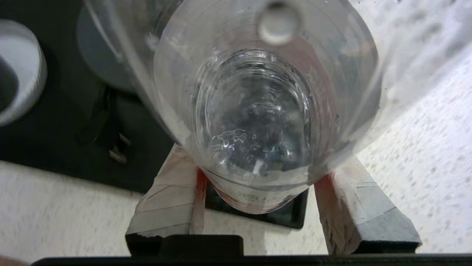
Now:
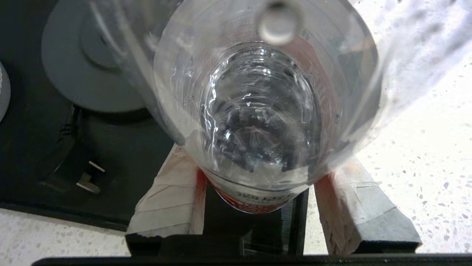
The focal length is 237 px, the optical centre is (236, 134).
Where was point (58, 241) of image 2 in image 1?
[88, 203]
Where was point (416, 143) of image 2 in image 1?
[407, 134]
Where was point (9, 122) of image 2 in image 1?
[46, 98]
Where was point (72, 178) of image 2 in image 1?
[104, 148]
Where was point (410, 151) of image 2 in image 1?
[401, 140]
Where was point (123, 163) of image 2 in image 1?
[147, 139]
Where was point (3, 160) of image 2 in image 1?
[41, 131]
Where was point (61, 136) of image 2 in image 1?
[92, 112]
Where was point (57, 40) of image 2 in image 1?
[91, 26]
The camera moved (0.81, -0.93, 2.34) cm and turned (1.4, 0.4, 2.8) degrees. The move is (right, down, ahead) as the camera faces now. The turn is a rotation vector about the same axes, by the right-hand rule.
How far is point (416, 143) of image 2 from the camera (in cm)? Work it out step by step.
Same point in image 1: (407, 134)
Lens distortion: small
With the camera's turn undone = (407, 134) rotated by (-1.4, -0.4, -2.8) degrees = (404, 132)
Shift in x = 404 - 416 = -12 px
Pixels from centre = 404 - 236 = 168 px
Depth = (focal length · move right - pixels from centre · move ahead) / shift = (237 · 0.81 - 168 · 2.34) / (-12) = (191.97 - 393.12) / (-12) = -201.15 / (-12) = 16.8 cm
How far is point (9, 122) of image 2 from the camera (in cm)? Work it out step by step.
Same point in image 1: (46, 98)
Lens distortion: small
With the camera's turn undone = (46, 98) rotated by (-1.4, -0.4, -2.8) degrees = (42, 113)
Shift in x = 42 - 9 = 33 px
Pixels from centre = 42 - 236 = -194 px
Depth = (focal length · move right - pixels from centre · move ahead) / shift = (237 · 0.81 - (-194) · 2.34) / 33 = (191.97 - (-453.96)) / 33 = 645.93 / 33 = 19.6 cm
